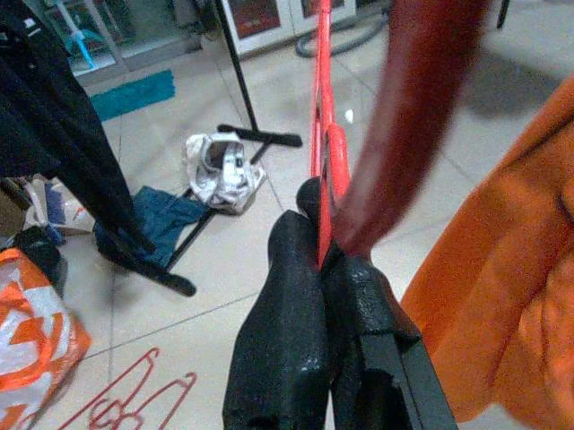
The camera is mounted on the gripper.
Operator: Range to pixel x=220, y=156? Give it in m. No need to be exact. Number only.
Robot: 1.18
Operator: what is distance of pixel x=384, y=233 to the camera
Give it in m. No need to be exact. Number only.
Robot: 0.07
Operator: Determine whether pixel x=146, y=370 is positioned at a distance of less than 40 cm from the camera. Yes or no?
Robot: no
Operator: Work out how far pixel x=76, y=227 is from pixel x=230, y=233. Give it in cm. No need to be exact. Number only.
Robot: 56
